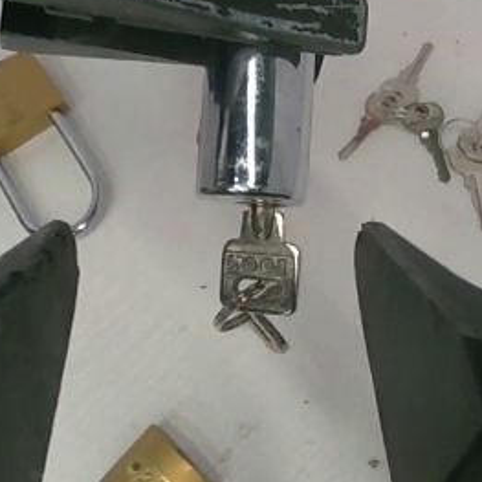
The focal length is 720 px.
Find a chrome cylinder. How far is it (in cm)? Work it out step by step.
Position in the image: (255, 103)
Opposite edges: (248, 201), (263, 51)
Span in pixels = √((263 - 248)² + (201 - 51)²) = 151 px
Real span ≈ 3.2 cm
Depth = focal length · real span / span in pixels = 720 · 3.2 / 151 = 15.3 cm
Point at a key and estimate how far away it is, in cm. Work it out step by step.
Position in the image: (261, 262)
Opposite edges: (256, 311), (266, 204)
Span in pixels = √((266 - 256)² + (311 - 204)²) = 107 px
Real span ≈ 2.3 cm
Depth = focal length · real span / span in pixels = 720 · 2.3 / 107 = 15.5 cm
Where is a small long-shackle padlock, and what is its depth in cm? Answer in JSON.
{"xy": [11, 101], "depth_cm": 37.8}
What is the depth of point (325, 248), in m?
0.328
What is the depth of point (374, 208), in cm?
33.3
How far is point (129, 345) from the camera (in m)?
0.323
